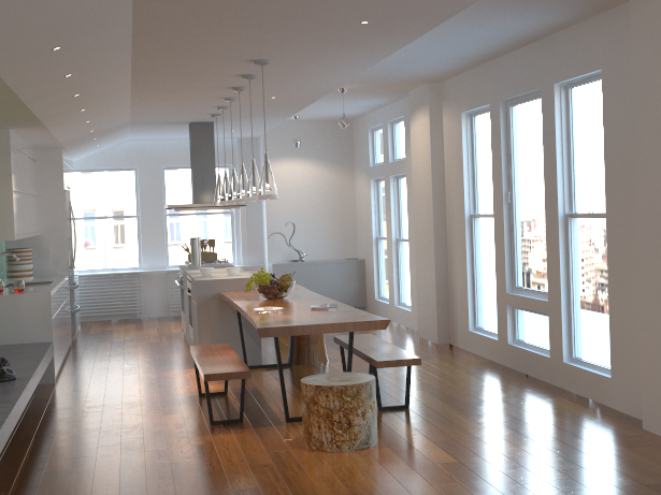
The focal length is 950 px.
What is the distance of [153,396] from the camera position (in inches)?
302

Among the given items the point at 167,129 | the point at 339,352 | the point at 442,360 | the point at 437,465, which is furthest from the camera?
the point at 167,129

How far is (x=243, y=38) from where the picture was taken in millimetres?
5866

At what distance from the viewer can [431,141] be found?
9814 millimetres

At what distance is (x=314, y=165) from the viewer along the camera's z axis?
13.5 m

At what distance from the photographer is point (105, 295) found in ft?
44.4

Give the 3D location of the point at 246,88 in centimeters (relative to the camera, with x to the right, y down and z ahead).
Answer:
(-72, -137, 821)

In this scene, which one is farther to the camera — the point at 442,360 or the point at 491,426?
the point at 442,360

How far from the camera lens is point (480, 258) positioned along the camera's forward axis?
912 cm

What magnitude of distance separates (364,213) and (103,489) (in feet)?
27.7

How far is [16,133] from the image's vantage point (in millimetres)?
8870

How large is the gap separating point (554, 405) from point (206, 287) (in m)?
3.61

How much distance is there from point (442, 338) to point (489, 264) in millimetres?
1306

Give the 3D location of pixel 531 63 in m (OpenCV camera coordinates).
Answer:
(1.61, -1.47, 7.59)

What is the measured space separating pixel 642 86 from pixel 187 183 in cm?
902

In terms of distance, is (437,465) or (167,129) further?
(167,129)

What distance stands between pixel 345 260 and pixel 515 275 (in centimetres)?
516

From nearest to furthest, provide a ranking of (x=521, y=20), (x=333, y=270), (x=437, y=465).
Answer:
(x=437, y=465) → (x=521, y=20) → (x=333, y=270)

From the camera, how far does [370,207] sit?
42.3 feet

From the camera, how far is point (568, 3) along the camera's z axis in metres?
6.09

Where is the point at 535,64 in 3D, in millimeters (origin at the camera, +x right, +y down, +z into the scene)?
(1624, -1446, 7516)

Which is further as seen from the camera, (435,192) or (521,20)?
(435,192)

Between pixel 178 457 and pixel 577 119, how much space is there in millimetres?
3807
